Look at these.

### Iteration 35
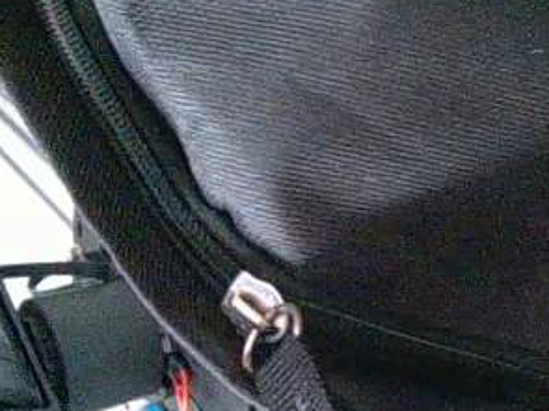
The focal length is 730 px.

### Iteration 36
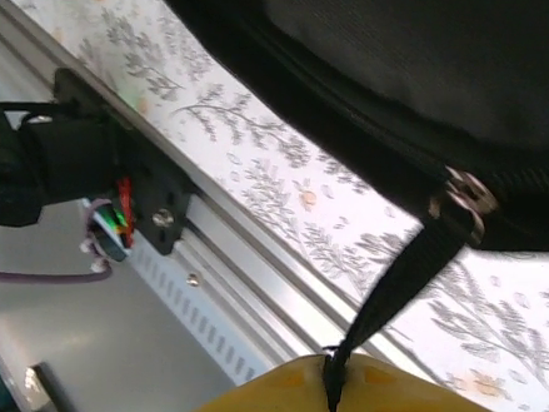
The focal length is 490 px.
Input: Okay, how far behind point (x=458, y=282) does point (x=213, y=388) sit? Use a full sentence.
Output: Measured from the camera, point (x=213, y=388) sits behind point (x=458, y=282) by 17cm.
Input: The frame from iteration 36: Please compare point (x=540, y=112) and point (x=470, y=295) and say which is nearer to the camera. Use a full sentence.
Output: In the comparison between point (x=540, y=112) and point (x=470, y=295), the closer to the camera is point (x=540, y=112).
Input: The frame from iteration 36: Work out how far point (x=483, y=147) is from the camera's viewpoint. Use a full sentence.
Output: The camera is separated from point (x=483, y=147) by 19cm.
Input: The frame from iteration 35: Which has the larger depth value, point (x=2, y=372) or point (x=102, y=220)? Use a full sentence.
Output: From the camera's viewpoint, the farther of point (x=2, y=372) and point (x=102, y=220) is point (x=2, y=372).
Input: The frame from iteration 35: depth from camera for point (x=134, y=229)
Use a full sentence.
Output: The estimated depth of point (x=134, y=229) from the camera is 14cm.
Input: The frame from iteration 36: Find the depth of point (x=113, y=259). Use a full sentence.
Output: Relative to the camera, point (x=113, y=259) sits at a depth of 46cm.
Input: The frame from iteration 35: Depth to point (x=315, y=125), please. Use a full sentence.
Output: Point (x=315, y=125) sits 13cm from the camera.
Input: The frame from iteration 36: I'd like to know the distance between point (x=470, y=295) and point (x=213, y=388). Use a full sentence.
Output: The actual distance between point (x=470, y=295) and point (x=213, y=388) is close to 24cm.
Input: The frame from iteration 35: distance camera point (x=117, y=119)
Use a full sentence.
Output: Point (x=117, y=119) sits 14cm from the camera.
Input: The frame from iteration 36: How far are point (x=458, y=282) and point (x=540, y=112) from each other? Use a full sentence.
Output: A straight line from point (x=458, y=282) to point (x=540, y=112) would be 9cm long.
